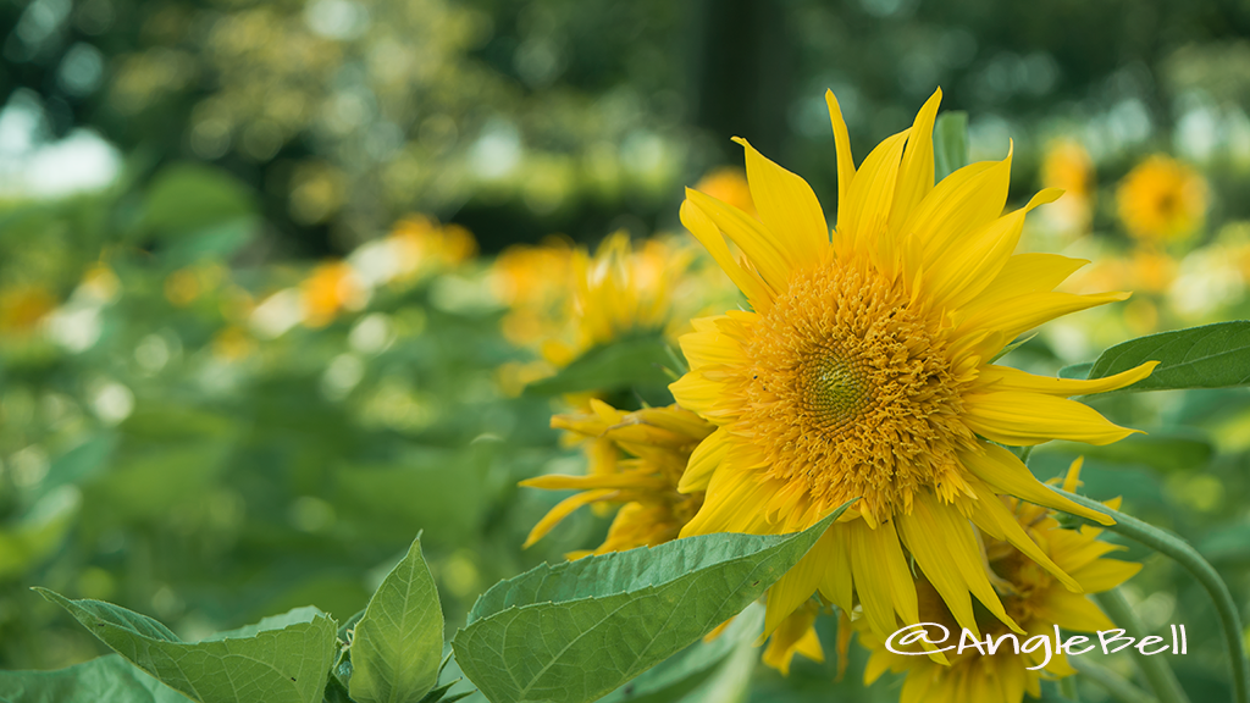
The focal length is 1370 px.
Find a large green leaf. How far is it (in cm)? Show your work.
Pixel: (612, 367)
Edge pixels: (525, 389), (670, 354)
Apparent size = sqrt((670 - 525)^2 + (389 - 354)^2) = 149 px
Real size ≈ 5.6 cm
Depth = focal length * real size / apparent size = 1370 * 5.6 / 149 = 51.5 cm
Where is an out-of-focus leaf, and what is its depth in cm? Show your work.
Pixel: (1149, 450)
Edge pixels: (1044, 449), (1213, 452)
Apparent size = sqrt((1213 - 1044)^2 + (452 - 449)^2) = 169 px
Real size ≈ 6.7 cm
Depth = focal length * real size / apparent size = 1370 * 6.7 / 169 = 54.3 cm
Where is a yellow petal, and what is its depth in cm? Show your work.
Pixel: (1056, 383)
Edge pixels: (978, 382), (1149, 374)
Apparent size = sqrt((1149 - 978)^2 + (382 - 374)^2) = 171 px
Real size ≈ 4.6 cm
Depth = focal length * real size / apparent size = 1370 * 4.6 / 171 = 36.9 cm
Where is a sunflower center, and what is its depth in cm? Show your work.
Pixel: (852, 393)
Edge pixels: (802, 270), (902, 508)
Apparent size = sqrt((902 - 802)^2 + (508 - 270)^2) = 258 px
Real size ≈ 7.4 cm
Depth = focal length * real size / apparent size = 1370 * 7.4 / 258 = 39.3 cm
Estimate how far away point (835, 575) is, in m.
0.385
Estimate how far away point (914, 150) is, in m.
0.389
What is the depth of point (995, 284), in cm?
38.2
